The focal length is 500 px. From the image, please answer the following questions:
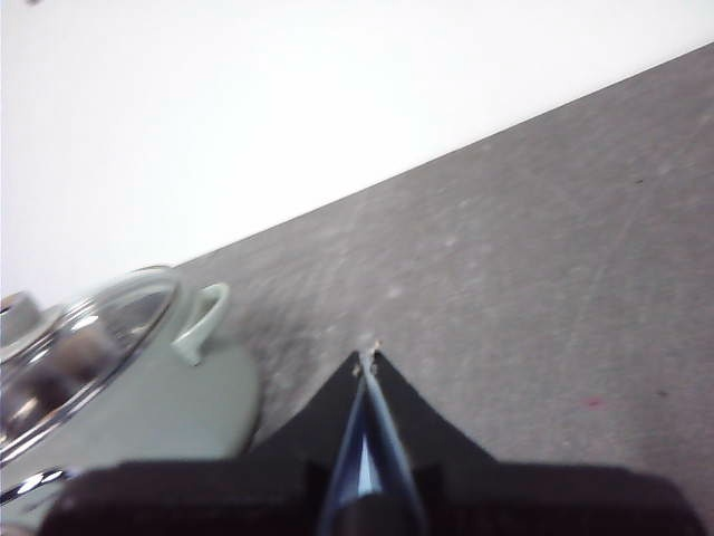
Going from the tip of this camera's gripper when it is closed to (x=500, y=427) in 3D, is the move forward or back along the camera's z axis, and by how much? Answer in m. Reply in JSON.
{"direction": "forward", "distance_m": 0.184}

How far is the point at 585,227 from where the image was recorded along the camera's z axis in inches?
17.41

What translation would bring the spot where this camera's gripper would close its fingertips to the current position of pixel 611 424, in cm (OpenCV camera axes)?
(13.8, 6.3, 15.0)

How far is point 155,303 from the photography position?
1.489 ft

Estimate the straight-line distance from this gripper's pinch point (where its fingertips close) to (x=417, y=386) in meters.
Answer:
0.260

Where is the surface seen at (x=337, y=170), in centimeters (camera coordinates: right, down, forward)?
(-4.6, -15.5, 81.0)

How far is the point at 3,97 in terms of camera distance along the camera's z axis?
808 millimetres

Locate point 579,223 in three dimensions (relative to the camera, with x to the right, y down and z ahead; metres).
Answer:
(0.191, -0.038, 0.451)

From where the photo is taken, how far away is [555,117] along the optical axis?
0.675m

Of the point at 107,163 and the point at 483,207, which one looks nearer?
the point at 483,207

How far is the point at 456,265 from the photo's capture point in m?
0.493

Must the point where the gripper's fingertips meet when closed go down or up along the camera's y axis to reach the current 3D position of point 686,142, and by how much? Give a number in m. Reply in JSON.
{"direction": "up", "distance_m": 0.142}

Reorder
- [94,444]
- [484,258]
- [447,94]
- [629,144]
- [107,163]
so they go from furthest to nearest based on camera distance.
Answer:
[107,163] > [447,94] > [629,144] > [484,258] > [94,444]

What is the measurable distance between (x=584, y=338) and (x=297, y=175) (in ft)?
1.912

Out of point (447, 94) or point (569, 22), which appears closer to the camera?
point (569, 22)

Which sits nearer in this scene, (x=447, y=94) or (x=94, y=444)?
(x=94, y=444)

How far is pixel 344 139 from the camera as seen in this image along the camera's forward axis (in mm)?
779

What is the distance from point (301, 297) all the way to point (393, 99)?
332mm

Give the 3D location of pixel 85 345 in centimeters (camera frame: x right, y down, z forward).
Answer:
(-26.5, 7.5, 47.9)

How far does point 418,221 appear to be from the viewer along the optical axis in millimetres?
614

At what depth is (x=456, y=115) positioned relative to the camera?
0.733 m

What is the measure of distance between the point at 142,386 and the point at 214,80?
0.557 meters

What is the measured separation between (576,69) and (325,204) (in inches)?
16.47

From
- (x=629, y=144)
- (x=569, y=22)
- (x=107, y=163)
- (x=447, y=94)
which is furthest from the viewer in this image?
(x=107, y=163)

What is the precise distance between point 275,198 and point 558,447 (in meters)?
0.661

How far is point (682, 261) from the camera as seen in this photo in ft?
1.169

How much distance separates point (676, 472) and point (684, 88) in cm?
48.3
